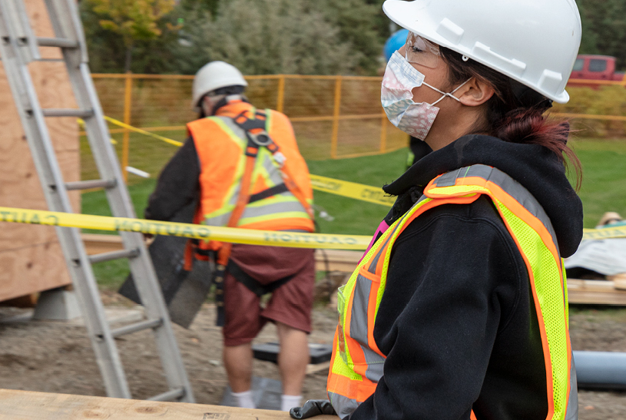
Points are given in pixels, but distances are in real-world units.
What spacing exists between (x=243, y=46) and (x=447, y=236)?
33274 millimetres

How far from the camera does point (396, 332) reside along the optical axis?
1.49 metres

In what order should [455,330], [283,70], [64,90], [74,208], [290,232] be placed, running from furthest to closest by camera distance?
[283,70], [64,90], [74,208], [290,232], [455,330]

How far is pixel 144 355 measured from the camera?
22.3 ft

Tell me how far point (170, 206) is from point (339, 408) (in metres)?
3.85

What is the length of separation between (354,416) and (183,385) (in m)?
3.71

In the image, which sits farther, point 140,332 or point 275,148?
point 140,332

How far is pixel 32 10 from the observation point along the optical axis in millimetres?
6784

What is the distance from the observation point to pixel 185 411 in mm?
2090

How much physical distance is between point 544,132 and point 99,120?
12.8ft

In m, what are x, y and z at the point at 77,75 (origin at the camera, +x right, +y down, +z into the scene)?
(-1.32, -0.75, 5.22)

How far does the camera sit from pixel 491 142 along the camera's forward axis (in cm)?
159

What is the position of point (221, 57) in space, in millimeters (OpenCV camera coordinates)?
(-3363, -5598, 34448)

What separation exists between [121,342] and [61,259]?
820mm

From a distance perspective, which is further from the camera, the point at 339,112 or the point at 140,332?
the point at 339,112

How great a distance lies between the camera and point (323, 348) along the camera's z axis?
22.6ft

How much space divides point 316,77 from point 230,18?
543 inches

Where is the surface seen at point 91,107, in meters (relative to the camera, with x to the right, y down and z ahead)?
(-1.23, -0.57, 5.17)

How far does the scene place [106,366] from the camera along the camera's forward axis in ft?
15.2

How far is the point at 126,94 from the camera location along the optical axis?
1786 cm

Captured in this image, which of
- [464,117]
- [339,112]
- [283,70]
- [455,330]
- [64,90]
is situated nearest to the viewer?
[455,330]

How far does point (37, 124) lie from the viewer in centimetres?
469

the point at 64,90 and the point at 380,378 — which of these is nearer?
the point at 380,378
